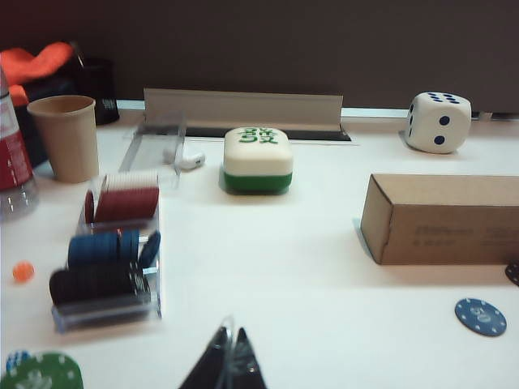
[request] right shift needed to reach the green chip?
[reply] Nope.
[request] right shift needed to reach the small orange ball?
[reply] Nope.
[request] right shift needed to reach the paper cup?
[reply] Nope.
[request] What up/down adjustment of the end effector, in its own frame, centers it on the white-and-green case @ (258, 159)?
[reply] 9.6 cm down.
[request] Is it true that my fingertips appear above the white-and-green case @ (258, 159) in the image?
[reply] Nope.
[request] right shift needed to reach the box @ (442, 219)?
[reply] Yep.
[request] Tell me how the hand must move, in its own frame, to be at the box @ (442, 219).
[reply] 16.6 cm right / 10.2 cm down / 21.9 cm forward.
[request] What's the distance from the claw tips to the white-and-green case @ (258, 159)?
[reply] 35.4 cm.
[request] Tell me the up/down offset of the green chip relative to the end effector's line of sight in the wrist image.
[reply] 13.6 cm down.
